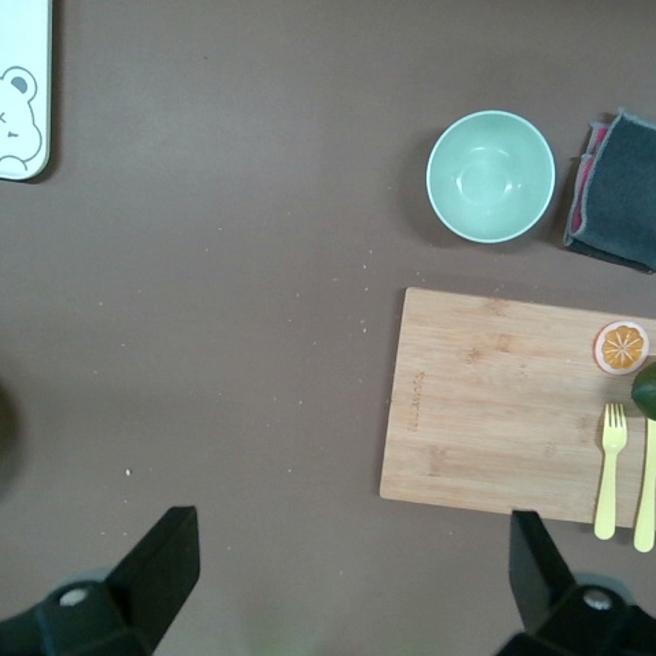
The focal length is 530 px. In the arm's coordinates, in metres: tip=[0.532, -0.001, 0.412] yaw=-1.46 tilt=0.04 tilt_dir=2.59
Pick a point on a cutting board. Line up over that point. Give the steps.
Cutting board: at (502, 392)
Where the gripper would land: (390, 327)
Gap right in the image ~ 0.119 m
Gap up in the image ~ -0.071 m
Image right, in the arm's axes = (cos(yaw), sin(yaw)) = (cos(-1.46), sin(-1.46)) = (0.111, -0.994)
Image up, in the arm's axes = (-sin(yaw), cos(yaw)) = (0.994, 0.111)
Move = gap right * image right + gap up * image up = 0.119 * (0.111, -0.994) + (-0.071) * (0.994, 0.111) = (-0.057, -0.126) m
Goal = tip + move = (0.532, -0.001) + (-0.057, -0.126) = (0.475, -0.127) m
Distance to move = sqrt((-0.057)**2 + (-0.126)**2) = 0.138 m
Lined up to begin with (within 0.02 m)? 0.138 >= 0.02, so no
